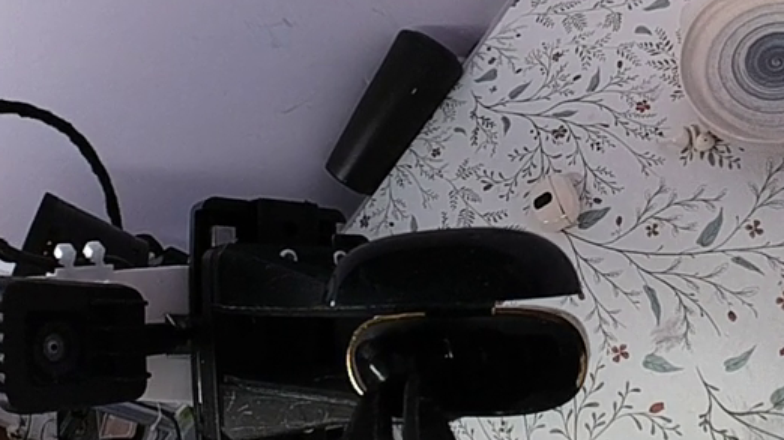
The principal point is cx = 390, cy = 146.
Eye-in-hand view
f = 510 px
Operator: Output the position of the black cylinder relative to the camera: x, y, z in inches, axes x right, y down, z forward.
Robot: [0.1, -1.8, 24.8]
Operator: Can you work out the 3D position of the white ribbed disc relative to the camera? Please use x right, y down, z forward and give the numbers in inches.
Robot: [13.1, -2.6, 13.7]
